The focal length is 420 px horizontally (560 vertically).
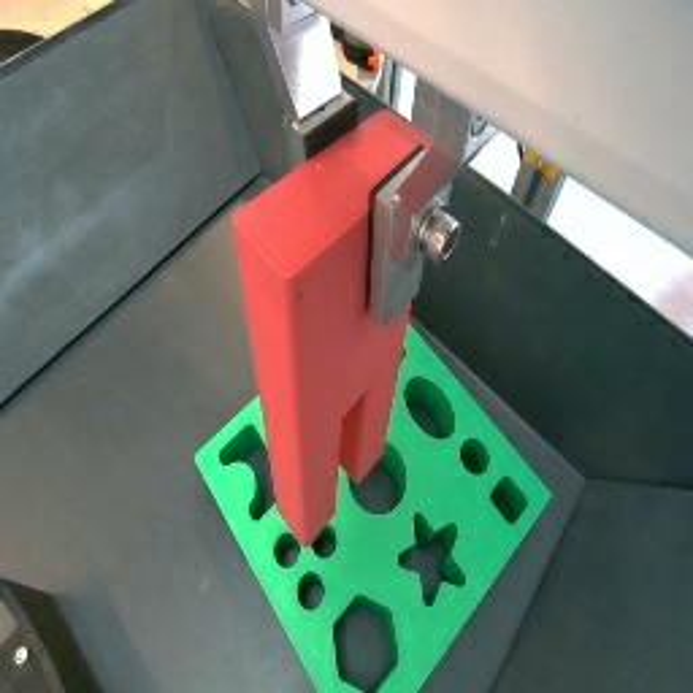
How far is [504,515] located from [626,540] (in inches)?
3.94

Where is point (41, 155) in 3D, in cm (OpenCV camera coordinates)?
(-32.6, -15.8, 46.0)

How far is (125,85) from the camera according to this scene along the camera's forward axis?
501 mm

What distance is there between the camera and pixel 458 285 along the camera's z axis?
450 mm

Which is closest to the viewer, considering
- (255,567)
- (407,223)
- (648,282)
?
(407,223)

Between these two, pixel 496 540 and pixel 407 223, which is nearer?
pixel 407 223

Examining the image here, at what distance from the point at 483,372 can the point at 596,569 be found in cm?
17.6

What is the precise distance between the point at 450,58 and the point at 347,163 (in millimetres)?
54

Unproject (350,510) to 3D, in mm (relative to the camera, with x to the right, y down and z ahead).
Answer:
(10, 106, 366)

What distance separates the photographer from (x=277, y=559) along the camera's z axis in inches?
14.38

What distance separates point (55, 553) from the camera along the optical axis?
0.396m

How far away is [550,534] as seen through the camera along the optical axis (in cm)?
40.8

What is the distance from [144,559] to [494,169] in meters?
0.475

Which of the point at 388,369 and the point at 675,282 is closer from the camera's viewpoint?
the point at 388,369

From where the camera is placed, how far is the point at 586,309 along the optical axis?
0.368 meters

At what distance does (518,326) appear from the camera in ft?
1.380

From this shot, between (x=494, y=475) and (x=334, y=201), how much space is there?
0.318m

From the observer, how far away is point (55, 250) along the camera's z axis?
18.43 inches

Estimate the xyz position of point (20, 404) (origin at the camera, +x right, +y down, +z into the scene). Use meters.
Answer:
(-0.345, 0.047, 0.454)

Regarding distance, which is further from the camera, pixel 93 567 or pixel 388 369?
pixel 93 567

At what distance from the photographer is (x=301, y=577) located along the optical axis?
0.347 metres

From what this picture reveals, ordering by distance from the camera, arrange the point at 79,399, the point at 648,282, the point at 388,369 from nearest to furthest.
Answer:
the point at 388,369, the point at 648,282, the point at 79,399

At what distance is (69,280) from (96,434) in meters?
0.140
